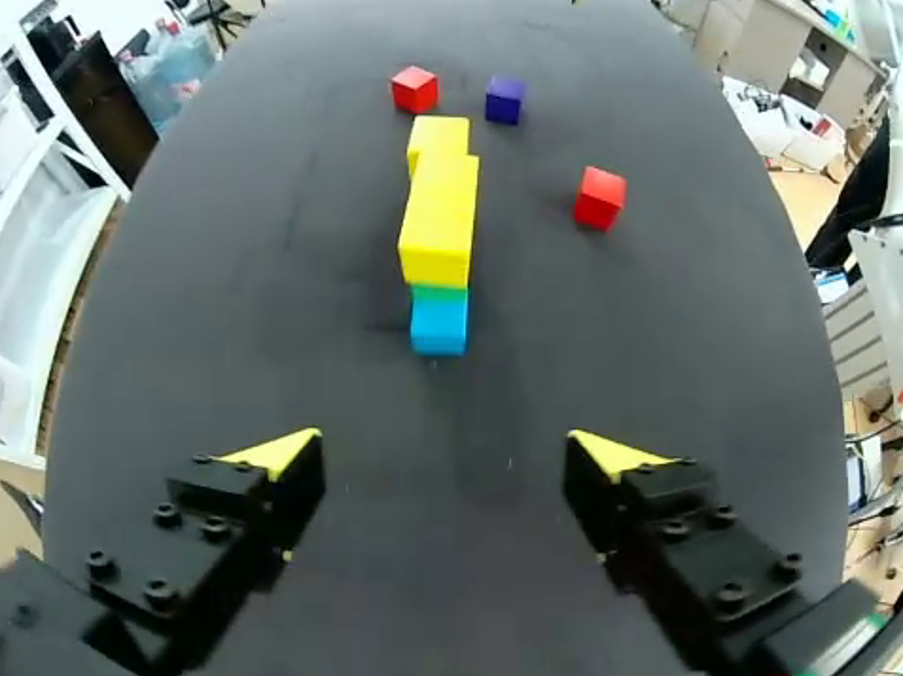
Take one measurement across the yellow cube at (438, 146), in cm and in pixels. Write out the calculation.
Real span ~ 3.1 cm
Edge pixels: (407, 146), (466, 146)
Apparent span = 466 - 407 = 59 px
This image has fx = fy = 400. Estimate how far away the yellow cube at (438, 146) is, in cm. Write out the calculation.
Distance = focal length * real span / apparent span = 400 * 3.1 / 59 = 21.0 cm
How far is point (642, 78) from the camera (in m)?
0.39
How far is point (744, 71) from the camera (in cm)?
131.3
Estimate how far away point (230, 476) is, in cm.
7.6
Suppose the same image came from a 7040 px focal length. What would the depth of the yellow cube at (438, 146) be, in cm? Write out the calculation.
Distance = focal length * real span / apparent span = 7040 * 3.1 / 59 = 369.9 cm
